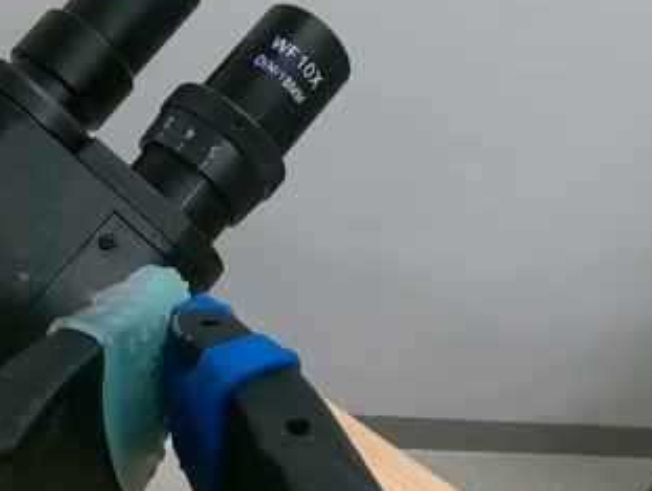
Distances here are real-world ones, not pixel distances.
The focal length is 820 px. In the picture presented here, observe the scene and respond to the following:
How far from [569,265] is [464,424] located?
383mm

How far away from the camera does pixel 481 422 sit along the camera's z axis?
1515 mm

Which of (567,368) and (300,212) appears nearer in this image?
(300,212)

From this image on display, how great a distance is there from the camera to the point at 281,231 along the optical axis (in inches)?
49.66

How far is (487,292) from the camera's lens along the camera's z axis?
4.403 feet

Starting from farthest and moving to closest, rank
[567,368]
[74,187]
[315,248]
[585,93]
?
1. [567,368]
2. [315,248]
3. [585,93]
4. [74,187]

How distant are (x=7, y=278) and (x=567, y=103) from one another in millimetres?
1069

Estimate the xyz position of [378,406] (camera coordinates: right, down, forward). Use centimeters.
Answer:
(9.4, 29.3, 149.6)

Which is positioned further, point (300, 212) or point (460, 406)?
point (460, 406)

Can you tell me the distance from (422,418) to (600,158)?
0.578m

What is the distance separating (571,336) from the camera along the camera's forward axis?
1.393 metres

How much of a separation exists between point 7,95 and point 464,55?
0.981 metres

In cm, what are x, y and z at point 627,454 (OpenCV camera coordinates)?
(56.5, 39.4, 157.1)

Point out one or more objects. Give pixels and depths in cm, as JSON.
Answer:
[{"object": "eyepieces", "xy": [279, 76], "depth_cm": 20.4}]

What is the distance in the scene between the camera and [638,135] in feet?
3.847

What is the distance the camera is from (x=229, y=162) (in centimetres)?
19.6

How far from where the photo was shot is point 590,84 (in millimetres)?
1129

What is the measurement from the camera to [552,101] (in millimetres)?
1144
